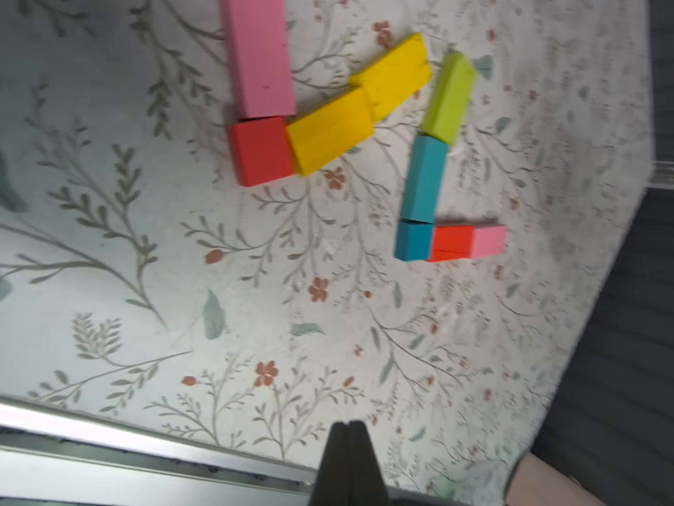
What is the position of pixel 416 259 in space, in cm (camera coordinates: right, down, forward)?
(6.5, 0.5, 27.1)

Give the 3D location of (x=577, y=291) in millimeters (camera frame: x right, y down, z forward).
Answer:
(408, 61, 560)

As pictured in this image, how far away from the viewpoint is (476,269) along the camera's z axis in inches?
14.07

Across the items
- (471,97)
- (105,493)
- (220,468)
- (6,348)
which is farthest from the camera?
(471,97)

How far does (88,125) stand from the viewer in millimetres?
147

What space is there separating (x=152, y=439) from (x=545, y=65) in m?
0.46

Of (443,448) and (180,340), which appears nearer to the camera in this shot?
(180,340)

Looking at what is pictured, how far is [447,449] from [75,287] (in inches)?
16.33

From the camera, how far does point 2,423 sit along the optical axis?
0.15 m

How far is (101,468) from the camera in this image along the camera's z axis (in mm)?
182

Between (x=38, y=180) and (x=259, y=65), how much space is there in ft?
0.35

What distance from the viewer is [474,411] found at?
0.43 m

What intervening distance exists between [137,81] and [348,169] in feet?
0.42

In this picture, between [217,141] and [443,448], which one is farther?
[443,448]

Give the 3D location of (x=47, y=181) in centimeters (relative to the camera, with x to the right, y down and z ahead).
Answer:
(-12.1, -2.8, 14.3)

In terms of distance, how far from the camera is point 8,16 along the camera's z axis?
126mm

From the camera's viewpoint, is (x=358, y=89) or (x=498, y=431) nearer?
(x=358, y=89)

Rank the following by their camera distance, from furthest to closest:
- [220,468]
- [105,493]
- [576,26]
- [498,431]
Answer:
[498,431] > [576,26] > [220,468] > [105,493]

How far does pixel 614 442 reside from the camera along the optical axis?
57.0 cm

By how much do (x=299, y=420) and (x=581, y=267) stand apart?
1.724 feet

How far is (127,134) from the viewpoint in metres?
0.15

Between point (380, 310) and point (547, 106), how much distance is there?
0.973 feet

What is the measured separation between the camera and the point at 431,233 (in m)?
0.27
